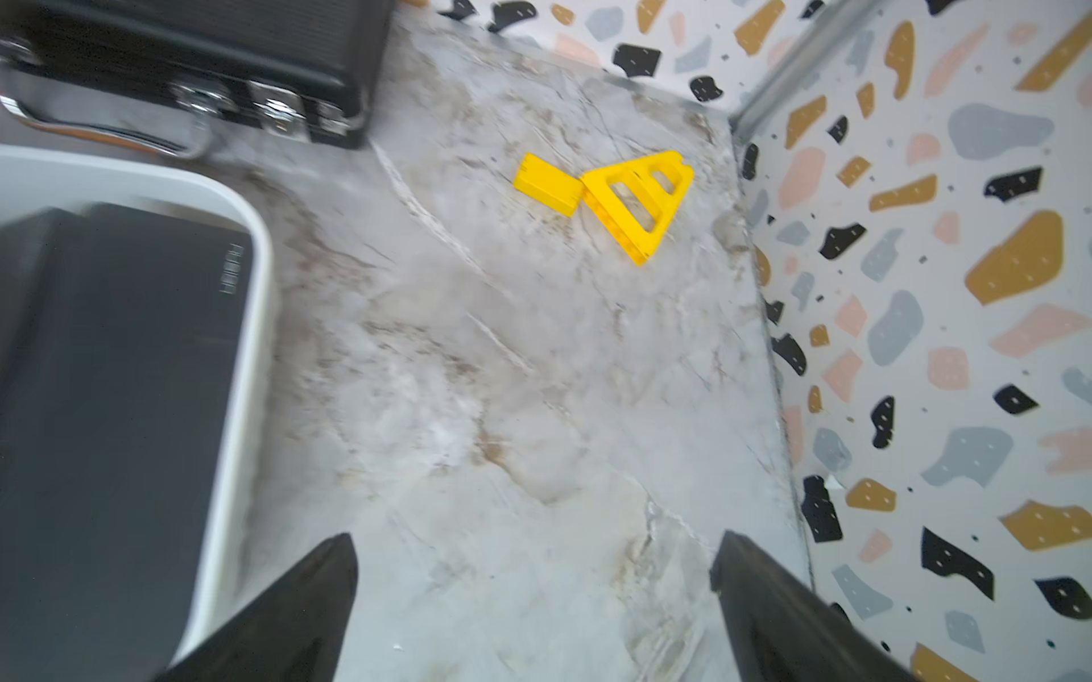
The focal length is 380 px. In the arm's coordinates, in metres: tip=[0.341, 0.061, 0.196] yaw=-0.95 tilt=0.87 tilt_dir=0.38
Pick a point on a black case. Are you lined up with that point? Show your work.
Black case: pixel (131, 48)
Where the gripper would land if lowered vertically: (467, 519)
Error right in the image ~ -0.227 m
Error up in the image ~ 0.248 m
Image right, in the arm's axes = (cos(yaw), sin(yaw)) = (cos(-0.95), sin(-0.95)) = (0.582, -0.813)
Image up, in the arm's axes = (-sin(yaw), cos(yaw)) = (0.813, 0.582)
Move = error right * image right + error up * image up = -0.227 * (0.582, -0.813) + 0.248 * (0.813, 0.582) = (0.070, 0.329) m
Goal = tip + move = (0.341, 0.061) + (0.070, 0.329) = (0.411, 0.390) m
Distance to move = sqrt(0.070**2 + 0.329**2) = 0.336 m
Lined up (within 0.02 m)? 0.336 >= 0.02, so no
